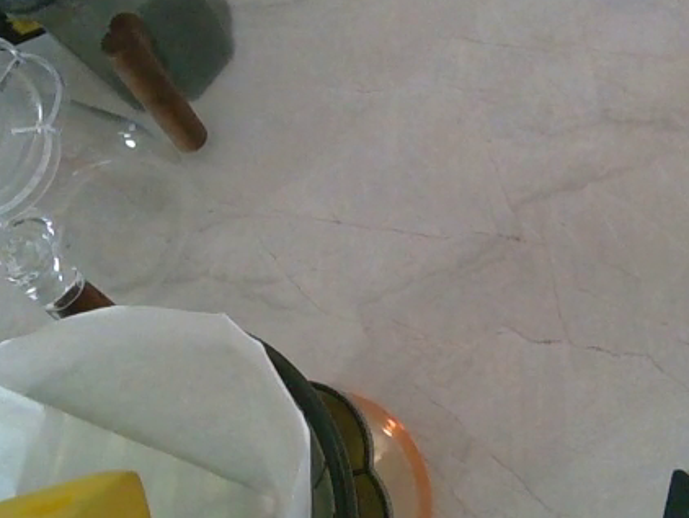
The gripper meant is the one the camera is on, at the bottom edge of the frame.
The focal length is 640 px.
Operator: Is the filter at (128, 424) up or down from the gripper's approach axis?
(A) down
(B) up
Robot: A
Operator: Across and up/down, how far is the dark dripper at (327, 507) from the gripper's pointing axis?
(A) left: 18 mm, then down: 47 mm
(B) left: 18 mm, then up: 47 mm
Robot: A
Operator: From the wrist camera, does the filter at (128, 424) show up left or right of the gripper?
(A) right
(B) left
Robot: B
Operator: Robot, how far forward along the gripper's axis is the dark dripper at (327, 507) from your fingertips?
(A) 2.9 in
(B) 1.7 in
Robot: B
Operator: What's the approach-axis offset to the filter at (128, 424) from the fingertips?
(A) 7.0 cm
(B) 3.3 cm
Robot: A
